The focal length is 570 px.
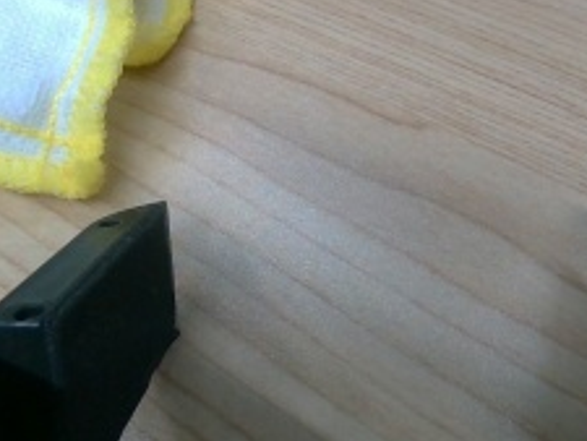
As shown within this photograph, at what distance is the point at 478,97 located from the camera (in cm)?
12.2

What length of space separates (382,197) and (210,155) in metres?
0.037

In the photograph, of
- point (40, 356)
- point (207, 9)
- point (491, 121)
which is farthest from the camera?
point (207, 9)

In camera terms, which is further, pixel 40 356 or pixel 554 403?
pixel 554 403

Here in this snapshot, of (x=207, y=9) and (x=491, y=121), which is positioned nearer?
(x=491, y=121)

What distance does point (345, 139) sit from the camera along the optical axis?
0.392ft

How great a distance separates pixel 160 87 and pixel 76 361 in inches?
3.08

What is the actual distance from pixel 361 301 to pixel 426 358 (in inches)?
0.60

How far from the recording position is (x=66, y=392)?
2.53 inches

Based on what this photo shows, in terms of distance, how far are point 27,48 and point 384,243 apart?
3.04 inches

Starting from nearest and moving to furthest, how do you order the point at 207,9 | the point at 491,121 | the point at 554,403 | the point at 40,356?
the point at 40,356, the point at 554,403, the point at 491,121, the point at 207,9

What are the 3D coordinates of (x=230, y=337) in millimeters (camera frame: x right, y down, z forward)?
(-11, 21, 102)

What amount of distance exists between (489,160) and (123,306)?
77mm

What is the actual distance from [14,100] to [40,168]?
1.3cm

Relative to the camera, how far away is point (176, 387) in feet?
0.325

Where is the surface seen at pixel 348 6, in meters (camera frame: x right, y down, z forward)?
(0.014, -0.052, 0.137)

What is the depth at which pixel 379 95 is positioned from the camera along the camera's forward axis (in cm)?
12.4

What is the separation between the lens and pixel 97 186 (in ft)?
0.371

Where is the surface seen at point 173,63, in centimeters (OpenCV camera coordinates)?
(-2.7, -3.6, 13.2)

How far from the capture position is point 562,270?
0.103 metres

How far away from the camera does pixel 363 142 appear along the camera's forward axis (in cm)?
11.9

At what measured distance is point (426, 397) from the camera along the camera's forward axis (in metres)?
0.095

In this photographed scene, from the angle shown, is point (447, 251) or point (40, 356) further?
point (447, 251)
